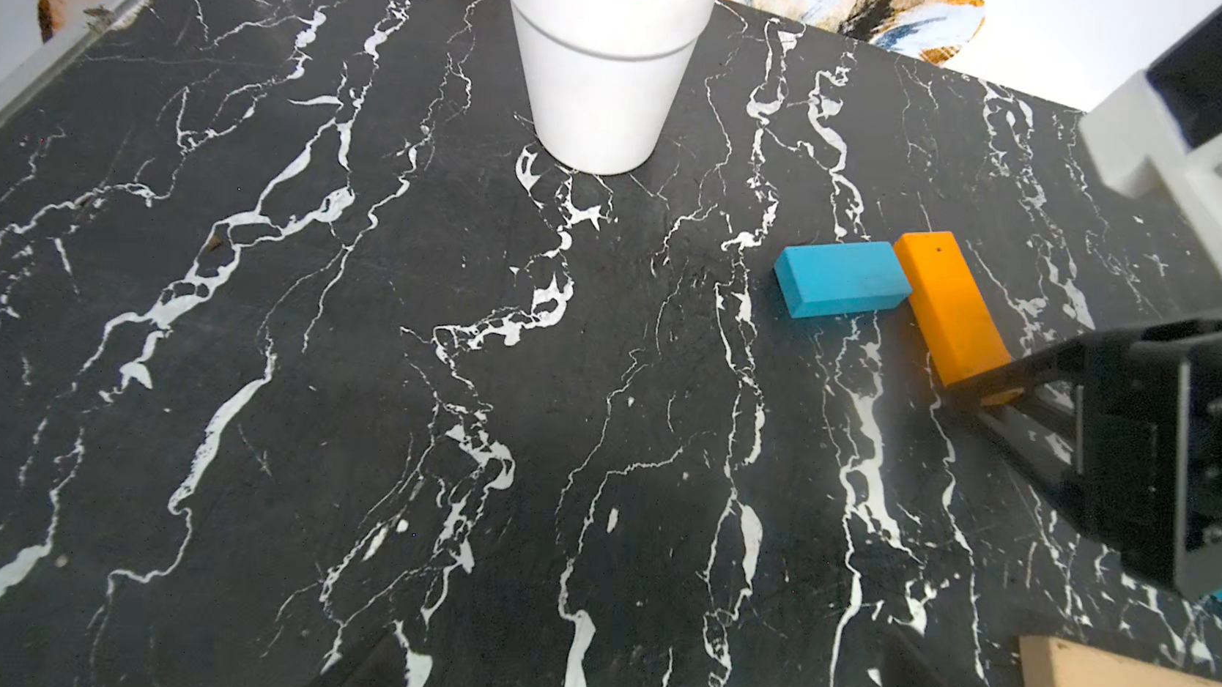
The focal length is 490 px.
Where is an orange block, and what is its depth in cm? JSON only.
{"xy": [960, 335], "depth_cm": 23.3}
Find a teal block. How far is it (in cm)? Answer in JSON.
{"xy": [837, 280], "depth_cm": 23.4}
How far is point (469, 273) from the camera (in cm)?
21.9
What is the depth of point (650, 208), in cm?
25.2
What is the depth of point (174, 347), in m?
0.184
